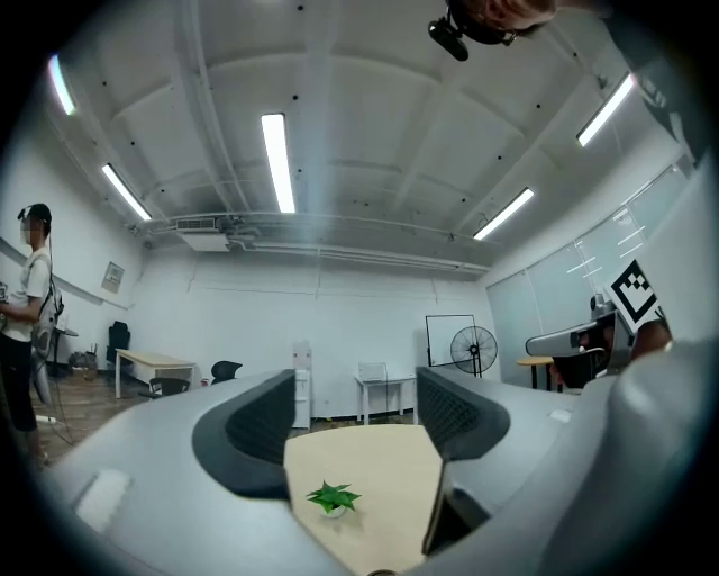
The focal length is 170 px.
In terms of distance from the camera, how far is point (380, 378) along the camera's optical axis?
206.9 cm

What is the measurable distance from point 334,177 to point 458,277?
352.3cm

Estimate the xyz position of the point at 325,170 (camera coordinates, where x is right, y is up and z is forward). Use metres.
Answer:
(-0.545, 1.837, 2.345)

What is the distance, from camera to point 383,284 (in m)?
3.31

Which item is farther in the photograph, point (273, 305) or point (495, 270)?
point (495, 270)

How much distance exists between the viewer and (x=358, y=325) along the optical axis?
2903 mm

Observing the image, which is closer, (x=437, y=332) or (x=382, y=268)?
(x=437, y=332)

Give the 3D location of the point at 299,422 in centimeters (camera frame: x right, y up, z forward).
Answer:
(-86.5, -194.6, 197.3)

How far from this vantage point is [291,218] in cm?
291.0

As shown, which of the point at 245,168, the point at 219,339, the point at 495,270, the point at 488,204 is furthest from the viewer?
the point at 495,270

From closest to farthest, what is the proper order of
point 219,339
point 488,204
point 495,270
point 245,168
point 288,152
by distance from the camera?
point 288,152 < point 245,168 < point 219,339 < point 488,204 < point 495,270

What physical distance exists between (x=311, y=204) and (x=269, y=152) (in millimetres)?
1711

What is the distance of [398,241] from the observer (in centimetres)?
362.1

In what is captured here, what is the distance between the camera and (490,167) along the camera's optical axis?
82.22 inches

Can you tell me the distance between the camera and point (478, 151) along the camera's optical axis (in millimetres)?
1895

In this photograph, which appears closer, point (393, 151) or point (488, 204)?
point (393, 151)

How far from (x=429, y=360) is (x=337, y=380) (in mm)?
1581

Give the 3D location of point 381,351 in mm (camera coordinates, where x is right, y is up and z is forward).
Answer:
(375, -1128, 2827)

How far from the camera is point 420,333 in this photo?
10.170 feet

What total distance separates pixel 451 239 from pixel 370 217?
1.68 meters

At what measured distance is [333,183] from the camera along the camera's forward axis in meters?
2.60

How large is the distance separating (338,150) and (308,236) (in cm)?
170.0

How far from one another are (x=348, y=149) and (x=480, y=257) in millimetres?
3870
